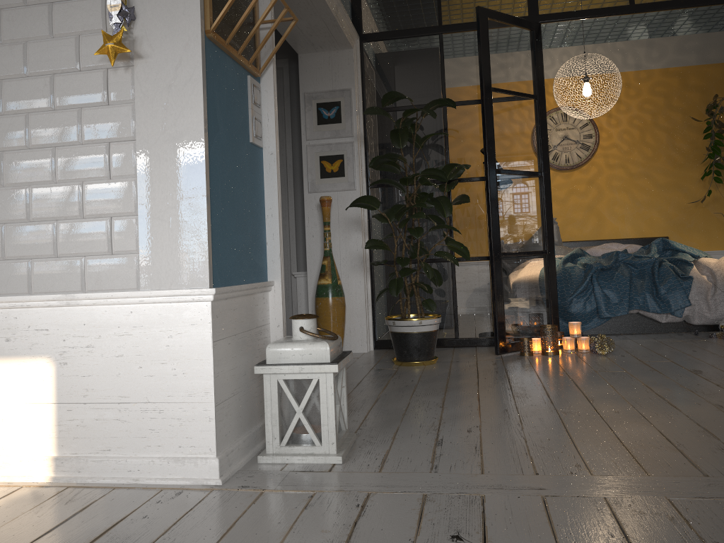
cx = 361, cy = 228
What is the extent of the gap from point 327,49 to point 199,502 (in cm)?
354

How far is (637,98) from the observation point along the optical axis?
693 cm

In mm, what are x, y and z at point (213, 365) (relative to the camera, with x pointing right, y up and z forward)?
(-459, -422, 1937)

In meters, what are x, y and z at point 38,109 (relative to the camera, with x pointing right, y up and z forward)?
(-1.06, 0.39, 2.05)

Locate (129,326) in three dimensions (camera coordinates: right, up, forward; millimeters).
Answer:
(-740, -310, 1987)

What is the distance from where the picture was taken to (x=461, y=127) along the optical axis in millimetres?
4610

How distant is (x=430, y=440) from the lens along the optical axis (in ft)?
7.43

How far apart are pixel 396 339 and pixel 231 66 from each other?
7.17 feet

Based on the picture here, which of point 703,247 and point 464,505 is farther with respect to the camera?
point 703,247

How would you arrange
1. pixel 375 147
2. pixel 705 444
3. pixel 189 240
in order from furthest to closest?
pixel 375 147 → pixel 705 444 → pixel 189 240

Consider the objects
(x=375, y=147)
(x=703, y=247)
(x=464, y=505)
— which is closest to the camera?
(x=464, y=505)

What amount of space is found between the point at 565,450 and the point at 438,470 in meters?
0.47

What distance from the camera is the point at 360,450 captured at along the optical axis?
2.17m

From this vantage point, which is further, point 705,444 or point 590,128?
point 590,128

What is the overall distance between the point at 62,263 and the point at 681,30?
6829mm

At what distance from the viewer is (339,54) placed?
4.63m

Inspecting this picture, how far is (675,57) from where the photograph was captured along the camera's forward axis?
688cm

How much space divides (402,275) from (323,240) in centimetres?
92

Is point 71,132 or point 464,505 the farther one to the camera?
point 71,132

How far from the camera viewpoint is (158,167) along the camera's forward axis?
1967mm

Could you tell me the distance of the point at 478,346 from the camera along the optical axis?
451cm

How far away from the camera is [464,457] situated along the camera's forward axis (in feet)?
6.72

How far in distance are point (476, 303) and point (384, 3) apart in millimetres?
2352
